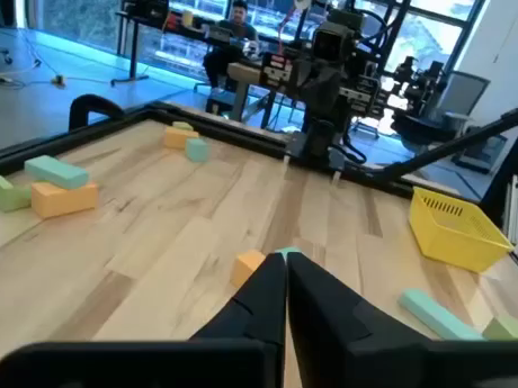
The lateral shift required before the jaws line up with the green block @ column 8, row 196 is 26.3 cm to the left.
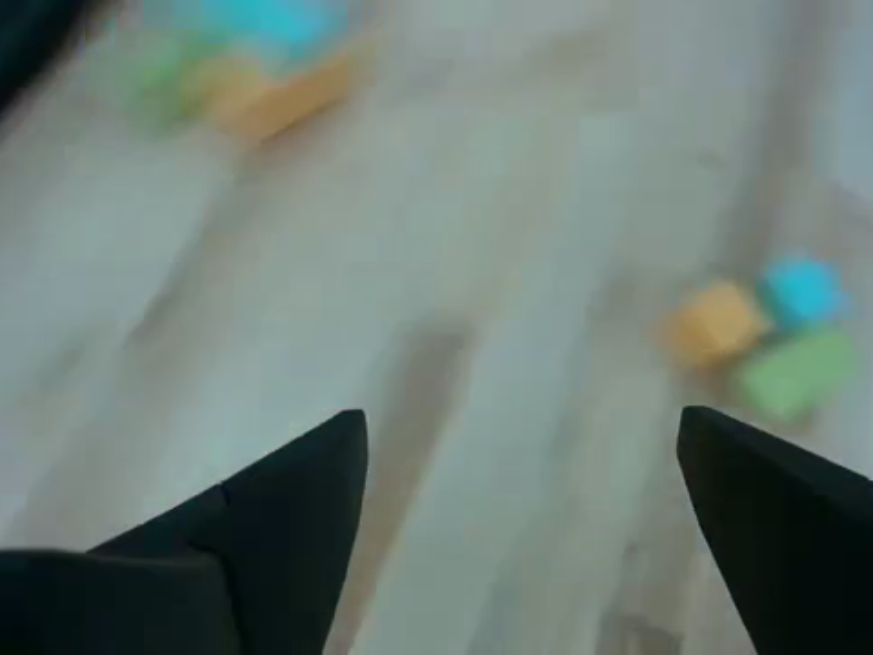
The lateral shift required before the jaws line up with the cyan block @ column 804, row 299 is 14.5 cm to the right.
